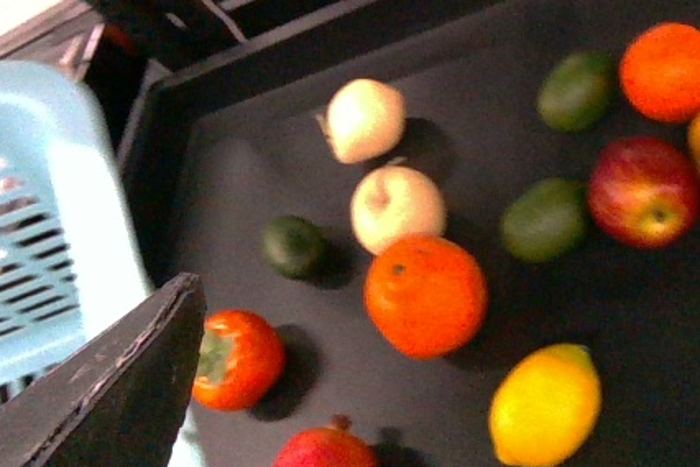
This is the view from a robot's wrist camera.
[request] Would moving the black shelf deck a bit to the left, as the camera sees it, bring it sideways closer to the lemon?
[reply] yes
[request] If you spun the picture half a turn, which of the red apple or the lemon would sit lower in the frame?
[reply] the red apple
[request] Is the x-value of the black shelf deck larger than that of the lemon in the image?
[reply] yes
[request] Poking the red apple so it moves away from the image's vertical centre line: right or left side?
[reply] left
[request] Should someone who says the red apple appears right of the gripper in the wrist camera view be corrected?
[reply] no
